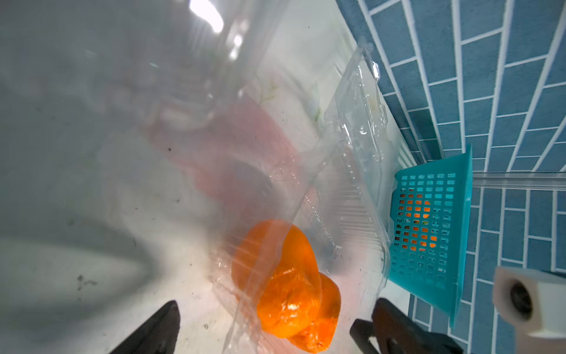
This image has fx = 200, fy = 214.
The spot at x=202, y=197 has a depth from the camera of 12.3 centimetres.
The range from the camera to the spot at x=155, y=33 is 10.1 centimetres.
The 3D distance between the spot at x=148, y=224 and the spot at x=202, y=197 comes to 3.1 centimetres.
